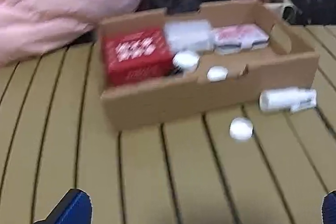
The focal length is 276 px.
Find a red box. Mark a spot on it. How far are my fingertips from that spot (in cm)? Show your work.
Where the fingertips would meet: pixel (204, 183), depth ≈ 13.1 cm
Red box: pixel (136, 54), depth ≈ 41.6 cm
Forward = object depth − fingertip depth = 41.6 − 13.1 = 28.5 cm
Right of the fingertips ≈ -10.6 cm
Down from the fingertips ≈ -12.6 cm
Total distance = √(forward² + right² + down²) = √(28.5² + (-10.6)² + (-12.6)²) = 32.9 cm
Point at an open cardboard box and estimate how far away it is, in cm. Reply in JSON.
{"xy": [208, 96], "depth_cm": 35.0}
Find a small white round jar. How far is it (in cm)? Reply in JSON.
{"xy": [239, 130], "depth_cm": 34.7}
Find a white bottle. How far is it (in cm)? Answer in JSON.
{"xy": [286, 98], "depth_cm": 36.5}
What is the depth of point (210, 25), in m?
0.50
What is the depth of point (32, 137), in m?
0.34
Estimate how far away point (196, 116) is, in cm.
37.0
